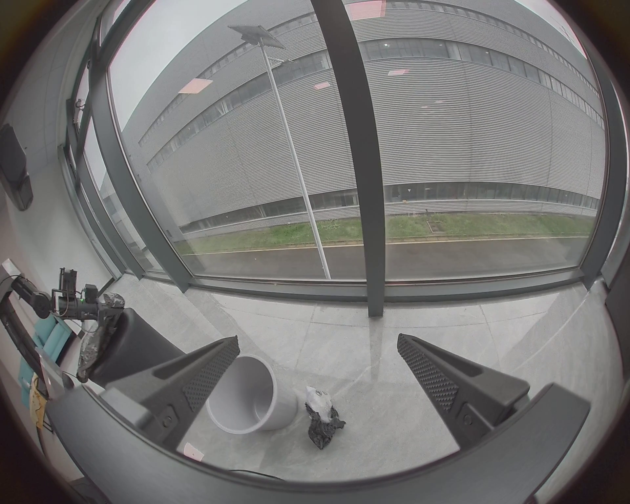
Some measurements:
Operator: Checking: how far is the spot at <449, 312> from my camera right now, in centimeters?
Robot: roughly 58.3 centimeters
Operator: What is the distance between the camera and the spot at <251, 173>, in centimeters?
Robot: roughly 61.0 centimeters
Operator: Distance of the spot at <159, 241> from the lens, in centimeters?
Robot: roughly 101.3 centimeters
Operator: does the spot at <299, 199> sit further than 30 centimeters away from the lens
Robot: yes
